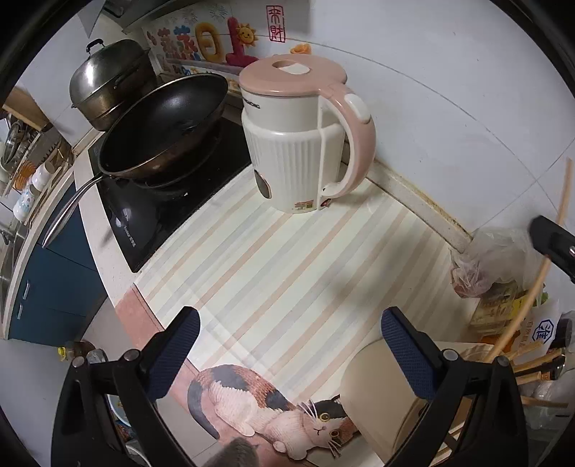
How far is the dark cooktop at (162, 208) away from the calico cat at (273, 406)?
(A) 114.9 centimetres
(B) 41.4 centimetres
(C) 191.6 centimetres
(D) 68.9 centimetres
B
Determine the distance from the worktop at (288, 259) to the kettle at (306, 133).
(A) 19.5 centimetres
(B) 32.5 centimetres
(C) 53.9 centimetres
A
In this image, is the kettle at (306, 133) over 40 centimetres away from the camera?
(A) No
(B) Yes
A
